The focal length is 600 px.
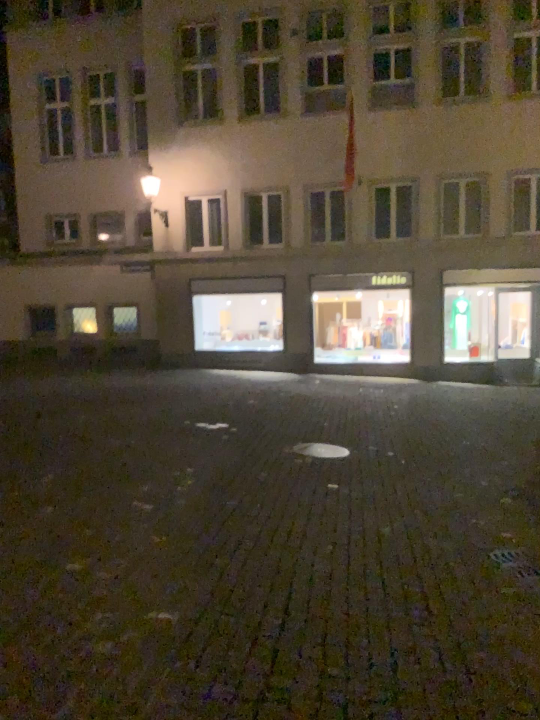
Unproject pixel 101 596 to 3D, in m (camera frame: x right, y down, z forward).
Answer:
(-0.96, 1.39, 3.44)

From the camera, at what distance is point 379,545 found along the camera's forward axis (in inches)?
176

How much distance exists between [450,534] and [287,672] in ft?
7.77

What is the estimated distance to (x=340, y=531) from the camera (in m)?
4.75

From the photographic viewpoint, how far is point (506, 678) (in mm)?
2779

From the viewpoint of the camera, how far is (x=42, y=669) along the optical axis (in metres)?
2.71

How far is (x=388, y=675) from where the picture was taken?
278 cm

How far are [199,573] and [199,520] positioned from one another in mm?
1057

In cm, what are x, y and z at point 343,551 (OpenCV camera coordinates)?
(53, 143, 433)

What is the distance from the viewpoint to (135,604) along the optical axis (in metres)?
3.36

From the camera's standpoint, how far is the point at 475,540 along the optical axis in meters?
4.63

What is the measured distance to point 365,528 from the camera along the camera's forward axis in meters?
4.83

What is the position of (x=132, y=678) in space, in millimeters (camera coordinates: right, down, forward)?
(-609, 1453, 2688)

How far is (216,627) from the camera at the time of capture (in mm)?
3162
